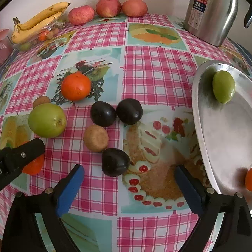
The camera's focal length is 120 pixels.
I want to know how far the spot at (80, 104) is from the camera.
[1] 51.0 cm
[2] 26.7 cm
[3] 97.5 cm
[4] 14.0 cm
4
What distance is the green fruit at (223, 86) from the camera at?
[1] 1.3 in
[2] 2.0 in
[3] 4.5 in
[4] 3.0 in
3
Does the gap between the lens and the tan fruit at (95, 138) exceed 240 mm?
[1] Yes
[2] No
2
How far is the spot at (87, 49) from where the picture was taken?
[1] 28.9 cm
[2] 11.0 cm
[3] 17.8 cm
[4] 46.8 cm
3
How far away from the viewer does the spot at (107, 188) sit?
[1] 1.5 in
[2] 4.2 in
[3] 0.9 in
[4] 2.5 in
2
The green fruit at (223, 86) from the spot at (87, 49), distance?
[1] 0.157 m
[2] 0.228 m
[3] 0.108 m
2
